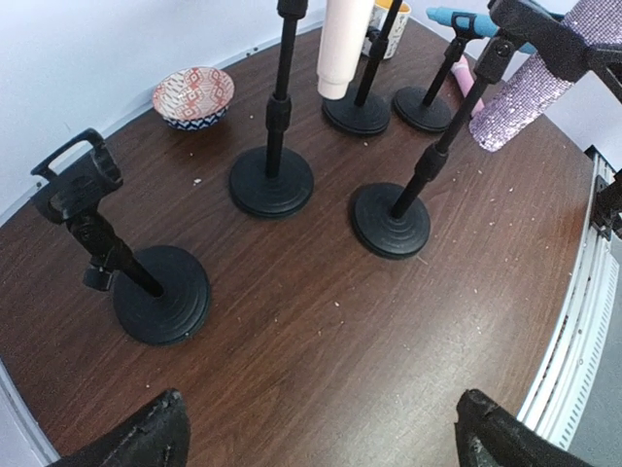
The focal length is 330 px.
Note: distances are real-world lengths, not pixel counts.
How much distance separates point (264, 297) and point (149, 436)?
11.39 inches

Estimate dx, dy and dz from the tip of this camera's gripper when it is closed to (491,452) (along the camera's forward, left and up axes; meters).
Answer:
(-0.024, -0.046, -0.004)

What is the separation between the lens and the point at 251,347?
0.332 meters

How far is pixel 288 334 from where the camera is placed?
34.5cm

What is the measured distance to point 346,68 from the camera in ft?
0.761

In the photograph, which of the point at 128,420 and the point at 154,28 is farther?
the point at 154,28

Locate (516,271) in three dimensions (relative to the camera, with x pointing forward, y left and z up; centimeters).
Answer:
(43.1, -29.5, -4.3)

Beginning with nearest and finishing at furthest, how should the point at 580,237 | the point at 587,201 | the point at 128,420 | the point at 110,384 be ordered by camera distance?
the point at 128,420, the point at 110,384, the point at 580,237, the point at 587,201

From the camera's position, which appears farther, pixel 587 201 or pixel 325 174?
pixel 587 201

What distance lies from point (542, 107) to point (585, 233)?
47.2 cm

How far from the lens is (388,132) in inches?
19.66

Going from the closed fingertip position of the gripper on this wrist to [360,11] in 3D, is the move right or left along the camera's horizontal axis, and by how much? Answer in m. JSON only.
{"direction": "right", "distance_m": 0.026}

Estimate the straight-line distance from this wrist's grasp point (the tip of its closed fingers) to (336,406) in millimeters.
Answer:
257

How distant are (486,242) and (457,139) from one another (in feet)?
0.662

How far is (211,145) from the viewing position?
0.432m

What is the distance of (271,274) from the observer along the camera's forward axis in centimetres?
37.0

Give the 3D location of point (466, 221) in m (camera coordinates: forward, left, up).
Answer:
(0.453, -0.218, 0.033)

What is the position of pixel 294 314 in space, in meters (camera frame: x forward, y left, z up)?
(0.355, 0.028, -0.078)

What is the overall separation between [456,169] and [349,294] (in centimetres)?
28.5

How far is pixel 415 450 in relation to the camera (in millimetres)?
308

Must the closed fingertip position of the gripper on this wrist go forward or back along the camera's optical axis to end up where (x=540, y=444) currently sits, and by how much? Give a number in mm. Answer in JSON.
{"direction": "back", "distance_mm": 37}

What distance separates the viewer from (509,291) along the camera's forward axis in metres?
0.416

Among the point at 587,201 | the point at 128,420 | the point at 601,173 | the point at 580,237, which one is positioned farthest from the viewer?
the point at 601,173

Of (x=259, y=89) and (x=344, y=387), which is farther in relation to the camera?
(x=259, y=89)

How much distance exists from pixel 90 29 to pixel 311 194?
38.1 cm

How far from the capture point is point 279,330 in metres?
0.345

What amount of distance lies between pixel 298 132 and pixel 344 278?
0.755ft
